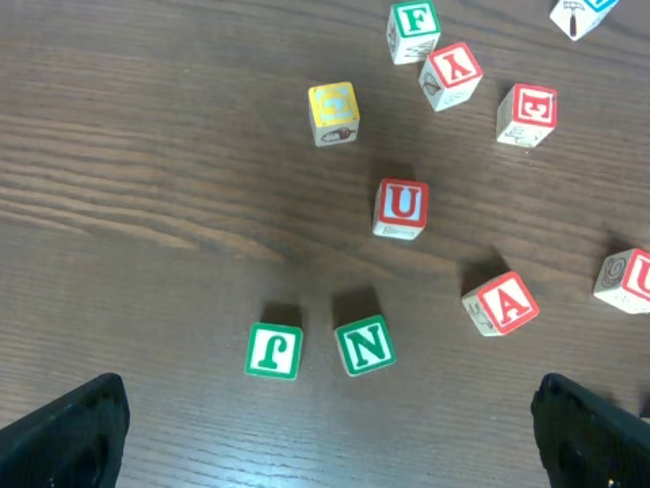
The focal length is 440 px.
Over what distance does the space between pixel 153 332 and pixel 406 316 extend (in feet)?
0.547

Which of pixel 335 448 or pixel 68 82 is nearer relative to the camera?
pixel 335 448

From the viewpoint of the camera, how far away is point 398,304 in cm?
29.4

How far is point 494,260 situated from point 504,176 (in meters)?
0.063

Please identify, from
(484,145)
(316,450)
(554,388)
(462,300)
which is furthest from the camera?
(484,145)

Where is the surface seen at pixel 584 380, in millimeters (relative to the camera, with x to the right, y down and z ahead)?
(170, 89, 284)

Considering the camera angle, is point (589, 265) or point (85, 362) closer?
point (85, 362)

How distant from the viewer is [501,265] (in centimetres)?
30.2

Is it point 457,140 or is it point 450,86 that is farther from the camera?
point 457,140

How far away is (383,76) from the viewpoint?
336 millimetres

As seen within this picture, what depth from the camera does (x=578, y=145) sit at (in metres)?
0.325

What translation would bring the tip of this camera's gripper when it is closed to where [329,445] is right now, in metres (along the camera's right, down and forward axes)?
(0.004, 0.091, 0.177)

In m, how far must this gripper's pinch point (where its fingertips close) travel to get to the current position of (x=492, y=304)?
0.198

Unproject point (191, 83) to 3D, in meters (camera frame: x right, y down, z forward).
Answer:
(-0.101, -0.121, 0.332)

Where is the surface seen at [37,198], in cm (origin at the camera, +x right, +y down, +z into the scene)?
(-20.2, -3.2, 30.7)

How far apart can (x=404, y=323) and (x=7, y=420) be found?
25.8 cm

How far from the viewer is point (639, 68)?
342mm

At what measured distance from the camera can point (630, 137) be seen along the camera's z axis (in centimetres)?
32.7

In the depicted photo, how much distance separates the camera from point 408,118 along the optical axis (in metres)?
0.328

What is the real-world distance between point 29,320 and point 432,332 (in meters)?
0.266

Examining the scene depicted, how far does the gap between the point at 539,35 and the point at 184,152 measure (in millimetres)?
292

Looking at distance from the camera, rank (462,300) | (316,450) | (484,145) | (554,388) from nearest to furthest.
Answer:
1. (554,388)
2. (316,450)
3. (462,300)
4. (484,145)

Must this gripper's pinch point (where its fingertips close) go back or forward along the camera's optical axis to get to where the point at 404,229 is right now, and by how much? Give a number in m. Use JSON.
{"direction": "forward", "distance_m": 0.188}

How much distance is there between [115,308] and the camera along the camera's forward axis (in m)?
0.290

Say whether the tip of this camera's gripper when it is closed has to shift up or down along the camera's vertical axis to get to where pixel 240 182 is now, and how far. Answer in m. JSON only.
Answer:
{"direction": "up", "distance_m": 0.078}

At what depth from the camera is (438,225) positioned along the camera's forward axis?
0.308 metres

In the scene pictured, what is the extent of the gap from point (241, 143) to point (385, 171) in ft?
0.348
